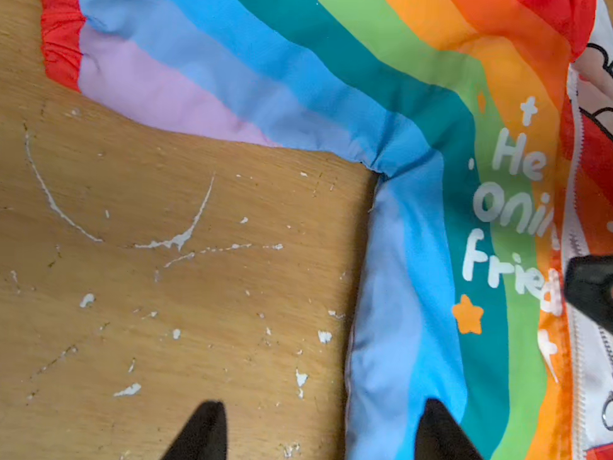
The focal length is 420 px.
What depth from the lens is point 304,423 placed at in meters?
0.25

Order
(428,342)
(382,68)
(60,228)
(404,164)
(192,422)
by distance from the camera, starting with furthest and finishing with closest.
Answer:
(382,68) → (404,164) → (428,342) → (60,228) → (192,422)

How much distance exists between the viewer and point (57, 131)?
0.23 m

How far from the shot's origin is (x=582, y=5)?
12.15 inches

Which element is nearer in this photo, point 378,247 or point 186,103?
point 186,103

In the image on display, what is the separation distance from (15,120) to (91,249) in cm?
7.4

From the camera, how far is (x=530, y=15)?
1.017 ft

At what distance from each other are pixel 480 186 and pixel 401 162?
6.6cm

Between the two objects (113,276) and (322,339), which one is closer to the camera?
(113,276)

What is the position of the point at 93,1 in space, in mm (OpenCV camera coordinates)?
(-113, -114, 218)

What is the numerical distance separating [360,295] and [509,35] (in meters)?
0.22

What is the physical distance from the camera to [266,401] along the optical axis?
24.0 cm

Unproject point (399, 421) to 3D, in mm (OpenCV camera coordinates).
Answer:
(50, 95, 239)

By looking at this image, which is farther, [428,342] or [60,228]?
[428,342]

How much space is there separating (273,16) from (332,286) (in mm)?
170

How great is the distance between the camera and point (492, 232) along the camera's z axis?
0.30 m

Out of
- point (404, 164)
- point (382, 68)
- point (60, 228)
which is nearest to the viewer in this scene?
point (60, 228)

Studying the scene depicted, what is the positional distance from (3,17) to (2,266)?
4.97 inches

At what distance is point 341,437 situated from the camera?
0.25 metres

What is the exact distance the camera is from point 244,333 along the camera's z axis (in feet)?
0.79

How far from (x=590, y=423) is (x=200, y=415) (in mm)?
334

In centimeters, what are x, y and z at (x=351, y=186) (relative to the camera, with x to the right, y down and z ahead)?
(3.1, -2.8, 28.4)

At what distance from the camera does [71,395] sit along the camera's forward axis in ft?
0.69
